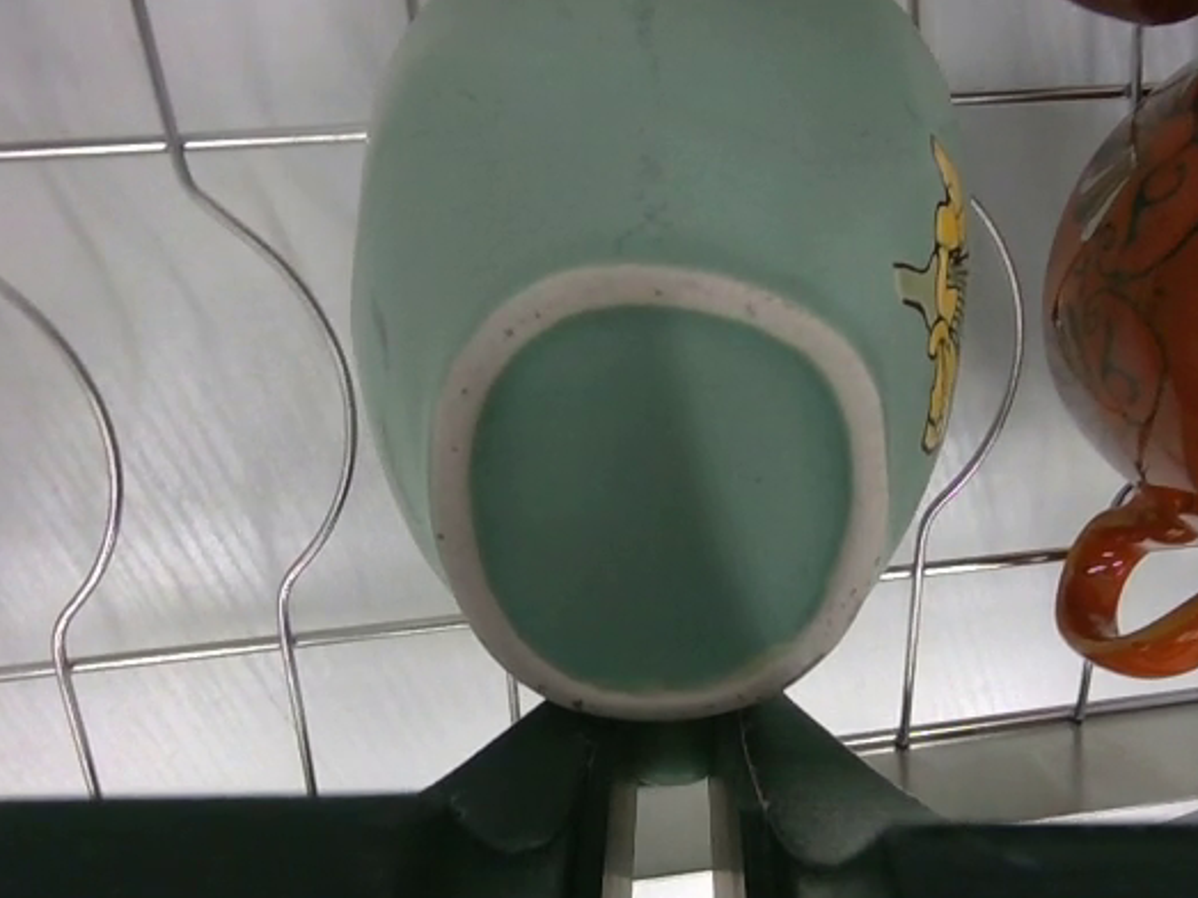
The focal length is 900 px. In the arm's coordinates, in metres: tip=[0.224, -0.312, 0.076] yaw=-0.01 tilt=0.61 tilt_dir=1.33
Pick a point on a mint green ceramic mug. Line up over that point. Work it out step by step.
Mint green ceramic mug: pixel (663, 248)
Going straight down, the gripper lands at: (632, 538)
Gap right in the image: about -0.010 m, ignoring height (the point only appears right of the landing spot because of the viewpoint)
Gap up in the image: about 0.062 m
Image right, in the arm's axes = (cos(yaw), sin(yaw)) = (cos(-0.01), sin(-0.01)) = (1.000, -0.010)
Image up, in the arm's axes = (-sin(yaw), cos(yaw)) = (0.010, 1.000)
Move = gap right * image right + gap up * image up = -0.010 * (1.000, -0.010) + 0.062 * (0.010, 1.000) = (-0.009, 0.062) m
Target = tip + move = (0.224, -0.312) + (-0.009, 0.062) = (0.215, -0.250) m
Distance to move = sqrt((-0.009)^2 + 0.062^2) = 0.063 m
Lined up before moving (within 0.02 m)? 0.063 >= 0.02, so no
